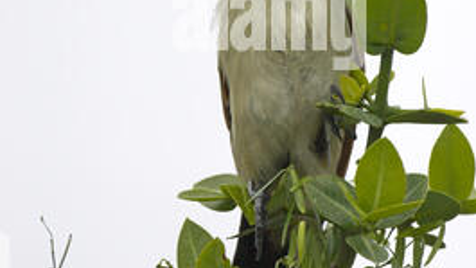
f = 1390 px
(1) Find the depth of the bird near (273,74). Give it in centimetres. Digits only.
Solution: 84.8
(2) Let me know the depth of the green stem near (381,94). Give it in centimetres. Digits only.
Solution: 63.3
